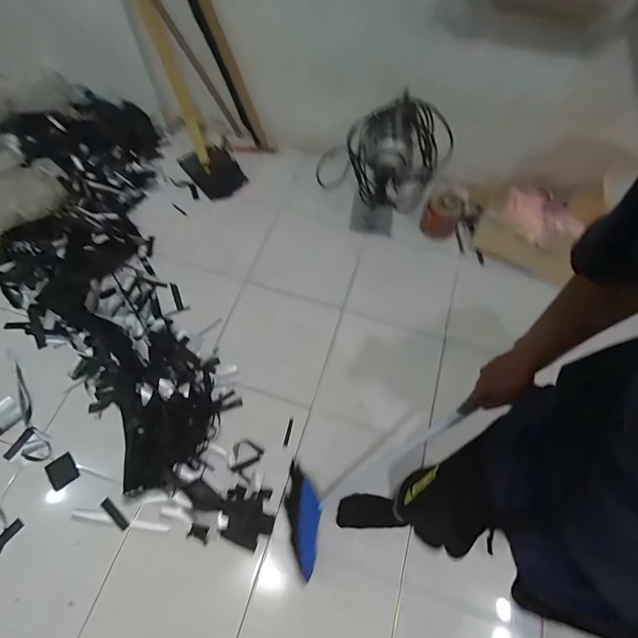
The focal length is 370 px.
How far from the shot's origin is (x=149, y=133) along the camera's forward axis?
182.8 centimetres

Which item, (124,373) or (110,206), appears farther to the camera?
(110,206)

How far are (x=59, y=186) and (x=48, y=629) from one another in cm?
149.4

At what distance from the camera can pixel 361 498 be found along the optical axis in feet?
3.801

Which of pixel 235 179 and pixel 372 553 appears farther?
pixel 235 179

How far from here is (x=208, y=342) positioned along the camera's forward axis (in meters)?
1.388

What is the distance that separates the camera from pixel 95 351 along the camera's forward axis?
130.3 cm

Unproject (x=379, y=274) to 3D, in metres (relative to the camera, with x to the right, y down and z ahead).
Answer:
(0.323, -0.241, 1.993)

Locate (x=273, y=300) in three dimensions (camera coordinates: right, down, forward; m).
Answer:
(-0.181, -0.075, 1.482)

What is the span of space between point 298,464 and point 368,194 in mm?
1050

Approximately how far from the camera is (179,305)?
146.2 centimetres

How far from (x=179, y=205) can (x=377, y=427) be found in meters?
1.269

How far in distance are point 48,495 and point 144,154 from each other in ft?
4.884

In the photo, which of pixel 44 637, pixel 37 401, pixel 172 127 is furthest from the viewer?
pixel 172 127

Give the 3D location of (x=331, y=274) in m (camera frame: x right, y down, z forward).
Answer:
(0.070, -0.246, 2.038)

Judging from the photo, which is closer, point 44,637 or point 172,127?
point 44,637

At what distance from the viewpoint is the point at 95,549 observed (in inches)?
43.10

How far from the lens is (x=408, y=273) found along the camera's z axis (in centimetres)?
195.1

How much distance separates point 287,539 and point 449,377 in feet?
2.333

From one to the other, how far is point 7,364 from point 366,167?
1473mm

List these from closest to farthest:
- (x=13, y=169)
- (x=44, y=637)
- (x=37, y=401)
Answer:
(x=44, y=637)
(x=37, y=401)
(x=13, y=169)

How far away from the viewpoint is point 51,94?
1765 millimetres

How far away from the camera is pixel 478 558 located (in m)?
1.061
